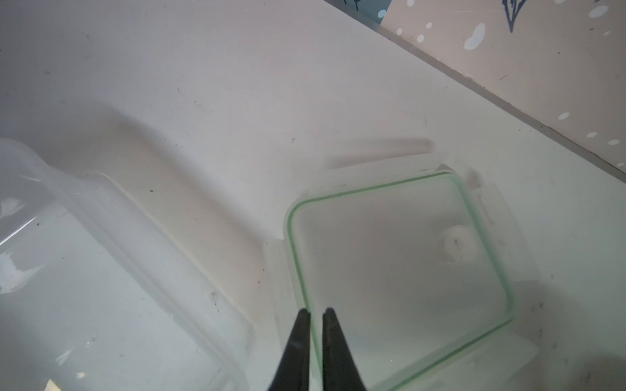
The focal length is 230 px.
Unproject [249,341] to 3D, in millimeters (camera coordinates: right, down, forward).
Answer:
(-48, 103, 174)

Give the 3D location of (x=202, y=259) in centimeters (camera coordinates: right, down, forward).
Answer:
(-8.7, 4.7, 17.8)

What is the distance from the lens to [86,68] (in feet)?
0.631

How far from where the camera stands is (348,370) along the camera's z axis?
6.4cm

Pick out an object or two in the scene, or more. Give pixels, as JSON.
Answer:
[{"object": "clear flat plastic lid", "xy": [403, 270]}]

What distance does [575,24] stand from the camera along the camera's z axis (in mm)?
267

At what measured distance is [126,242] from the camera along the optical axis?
0.170 metres

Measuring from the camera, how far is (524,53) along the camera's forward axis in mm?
304

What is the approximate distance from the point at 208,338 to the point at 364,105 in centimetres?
24.5

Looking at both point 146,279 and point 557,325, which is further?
point 557,325

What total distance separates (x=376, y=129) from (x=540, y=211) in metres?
0.217

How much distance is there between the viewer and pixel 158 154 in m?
0.189

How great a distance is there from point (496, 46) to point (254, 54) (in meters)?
0.326

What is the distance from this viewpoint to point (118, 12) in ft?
0.690

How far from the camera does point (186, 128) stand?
19.9 cm

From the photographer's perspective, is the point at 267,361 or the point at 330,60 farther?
the point at 330,60

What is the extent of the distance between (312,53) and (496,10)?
0.807 ft

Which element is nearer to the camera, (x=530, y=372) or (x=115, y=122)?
(x=115, y=122)
